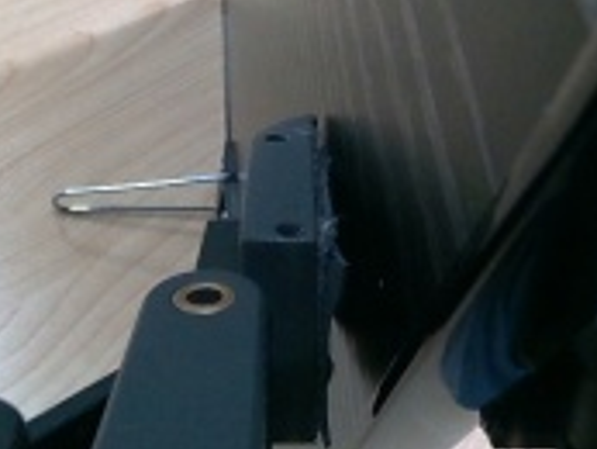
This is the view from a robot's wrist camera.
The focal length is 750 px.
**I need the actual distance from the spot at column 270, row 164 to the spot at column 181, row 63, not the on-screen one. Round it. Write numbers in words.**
Twenty-eight centimetres.

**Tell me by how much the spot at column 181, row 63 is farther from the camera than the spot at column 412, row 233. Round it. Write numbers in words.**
Twenty-nine centimetres.

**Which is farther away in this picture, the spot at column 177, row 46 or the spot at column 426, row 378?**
The spot at column 177, row 46.

